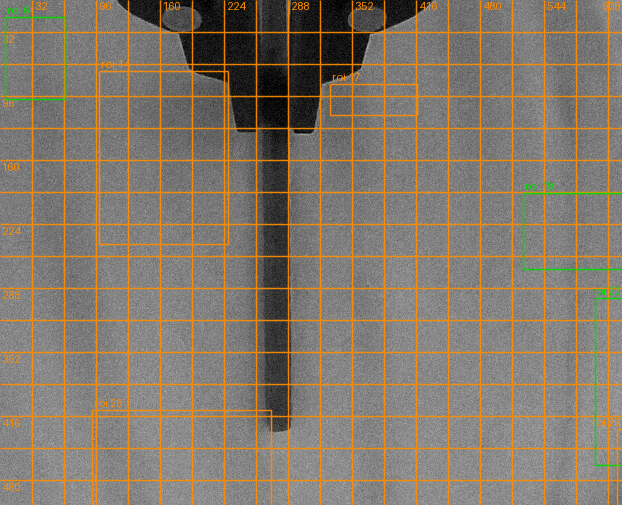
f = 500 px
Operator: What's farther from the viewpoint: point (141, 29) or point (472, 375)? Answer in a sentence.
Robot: The farther one is point (472, 375).
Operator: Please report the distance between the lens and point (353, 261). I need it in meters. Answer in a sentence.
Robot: I'd say 0.144 metres.
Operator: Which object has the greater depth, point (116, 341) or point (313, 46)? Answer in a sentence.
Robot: Point (116, 341) is the more distant one.
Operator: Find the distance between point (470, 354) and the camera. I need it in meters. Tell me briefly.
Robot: Maybe 0.158 metres.
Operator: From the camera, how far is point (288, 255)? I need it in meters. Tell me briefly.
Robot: 0.139 metres or so.
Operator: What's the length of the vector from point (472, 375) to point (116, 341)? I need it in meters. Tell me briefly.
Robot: Around 0.113 metres.
